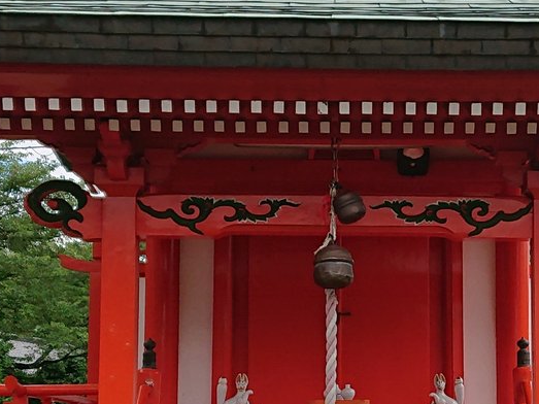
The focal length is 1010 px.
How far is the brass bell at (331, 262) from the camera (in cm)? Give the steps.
Opposite edges: (333, 239), (333, 290)
Real span ≈ 33.4 cm
Apparent span = 290 - 239 = 51 px
Depth = focal length · real span / apparent span = 1010 · 33.4 / 51 = 661.5 cm
